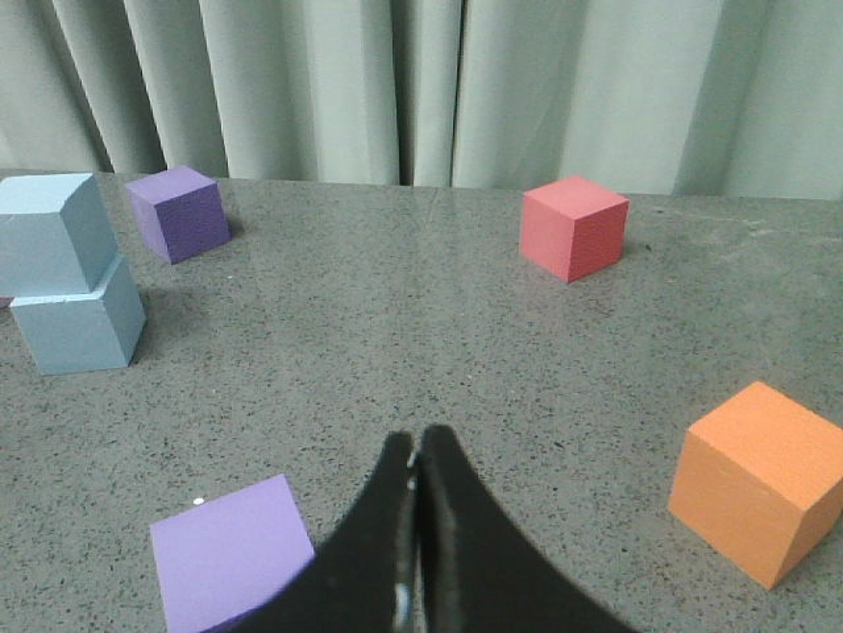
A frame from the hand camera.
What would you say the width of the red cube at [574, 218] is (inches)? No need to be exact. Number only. 3
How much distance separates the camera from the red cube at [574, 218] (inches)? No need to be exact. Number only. 20
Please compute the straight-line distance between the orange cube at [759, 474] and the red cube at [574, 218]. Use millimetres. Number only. 257
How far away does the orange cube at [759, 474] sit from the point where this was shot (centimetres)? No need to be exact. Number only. 30
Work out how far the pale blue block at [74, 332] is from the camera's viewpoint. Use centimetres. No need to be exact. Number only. 44
